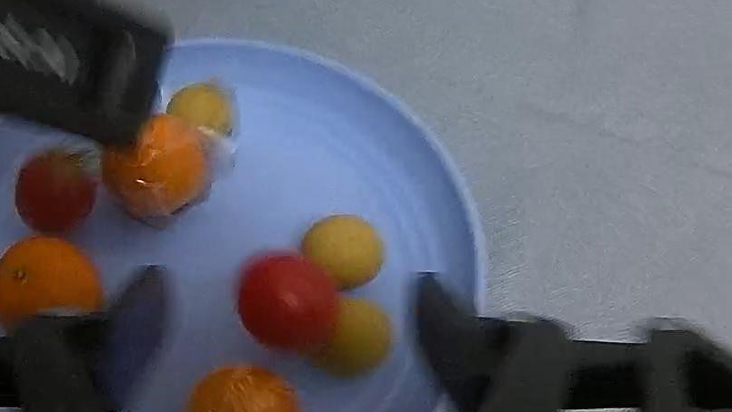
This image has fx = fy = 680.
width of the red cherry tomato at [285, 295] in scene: 3.0 centimetres
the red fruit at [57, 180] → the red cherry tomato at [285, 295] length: 9.5 centimetres
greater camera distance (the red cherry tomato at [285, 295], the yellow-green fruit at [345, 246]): The yellow-green fruit
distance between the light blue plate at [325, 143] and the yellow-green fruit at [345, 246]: 5.5 centimetres
